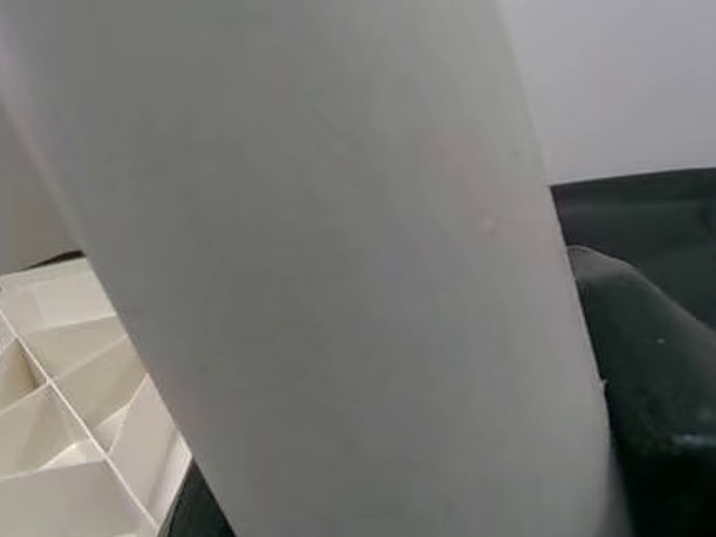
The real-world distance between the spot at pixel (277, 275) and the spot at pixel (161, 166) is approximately 0.015 metres.
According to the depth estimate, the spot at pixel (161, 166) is 0.064 metres from the camera.
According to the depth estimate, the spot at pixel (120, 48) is 0.062 metres from the camera.
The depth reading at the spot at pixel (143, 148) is 0.064 metres.
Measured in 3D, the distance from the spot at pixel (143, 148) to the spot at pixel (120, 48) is 0.009 metres.
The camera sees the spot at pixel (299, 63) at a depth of 0.061 metres.
